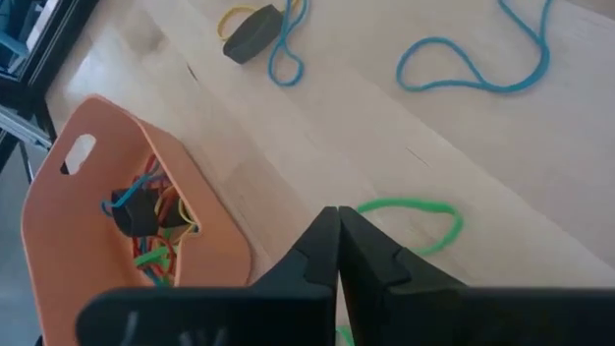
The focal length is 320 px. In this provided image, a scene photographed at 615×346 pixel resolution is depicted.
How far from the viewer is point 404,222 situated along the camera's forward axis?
0.189 meters

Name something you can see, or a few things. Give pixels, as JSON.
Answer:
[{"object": "green band", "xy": [414, 213]}]

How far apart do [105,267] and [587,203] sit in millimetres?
360

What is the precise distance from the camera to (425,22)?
0.204 metres

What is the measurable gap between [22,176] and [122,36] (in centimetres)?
29.9

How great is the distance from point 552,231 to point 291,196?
0.508ft

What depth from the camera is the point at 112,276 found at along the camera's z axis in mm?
294

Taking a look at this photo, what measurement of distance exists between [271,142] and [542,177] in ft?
0.580

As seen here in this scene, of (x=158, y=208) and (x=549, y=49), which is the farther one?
(x=158, y=208)

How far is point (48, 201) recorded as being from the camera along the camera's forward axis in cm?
29.4

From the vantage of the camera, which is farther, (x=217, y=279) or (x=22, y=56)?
(x=22, y=56)

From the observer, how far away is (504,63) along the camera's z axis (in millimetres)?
175

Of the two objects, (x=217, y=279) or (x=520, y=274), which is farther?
(x=217, y=279)

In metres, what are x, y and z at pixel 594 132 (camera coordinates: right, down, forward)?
(0.137, -0.019, 0.150)

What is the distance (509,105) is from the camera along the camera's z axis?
171 mm

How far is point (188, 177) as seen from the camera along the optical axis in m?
0.253

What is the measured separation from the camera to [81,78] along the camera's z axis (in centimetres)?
46.0

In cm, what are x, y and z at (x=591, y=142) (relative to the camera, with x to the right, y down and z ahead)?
(13.6, -1.5, 15.0)
